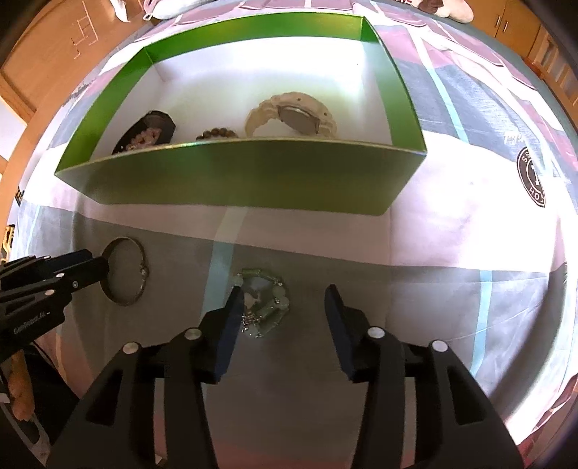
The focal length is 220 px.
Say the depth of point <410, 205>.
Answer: 14.8 centimeters
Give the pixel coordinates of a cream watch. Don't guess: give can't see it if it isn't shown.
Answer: <293, 115>
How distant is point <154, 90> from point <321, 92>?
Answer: 23.2 centimeters
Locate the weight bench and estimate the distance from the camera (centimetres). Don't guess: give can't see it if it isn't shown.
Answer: can't see it
